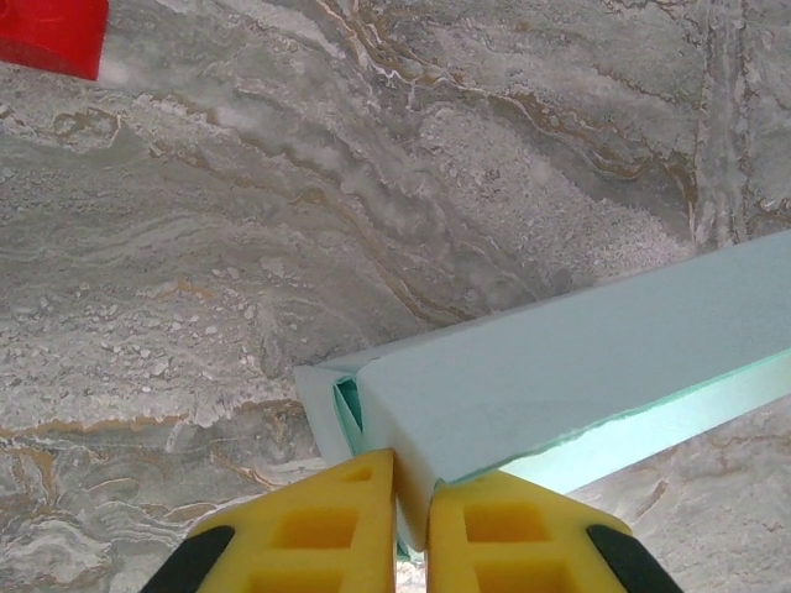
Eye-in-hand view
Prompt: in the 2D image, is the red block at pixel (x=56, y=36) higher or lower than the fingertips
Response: In the 2D image, the red block at pixel (x=56, y=36) appears higher than the fingertips.

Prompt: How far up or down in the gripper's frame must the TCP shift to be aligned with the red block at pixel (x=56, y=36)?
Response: You'd move 0.081 metres up.

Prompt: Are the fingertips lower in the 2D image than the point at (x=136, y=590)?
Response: No.

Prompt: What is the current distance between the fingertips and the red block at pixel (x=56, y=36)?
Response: Looks like 0.188 metres.

